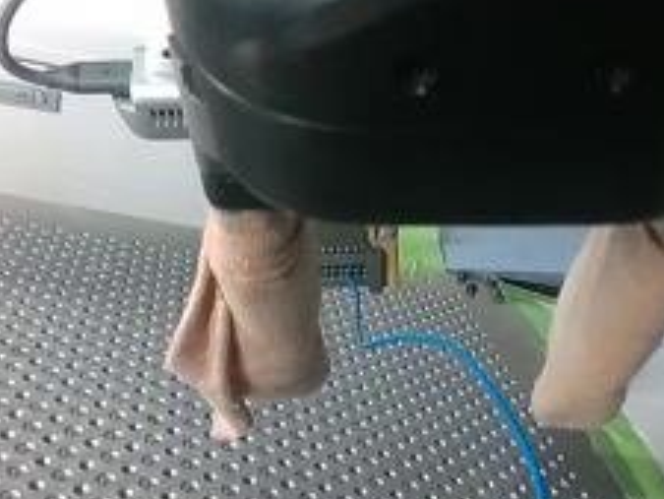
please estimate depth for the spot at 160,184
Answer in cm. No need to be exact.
118
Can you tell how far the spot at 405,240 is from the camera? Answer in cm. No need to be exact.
87
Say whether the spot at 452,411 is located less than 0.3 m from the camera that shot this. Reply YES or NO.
NO
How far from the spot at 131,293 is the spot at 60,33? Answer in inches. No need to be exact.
24
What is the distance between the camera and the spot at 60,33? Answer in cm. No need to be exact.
116
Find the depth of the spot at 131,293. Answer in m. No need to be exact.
0.65
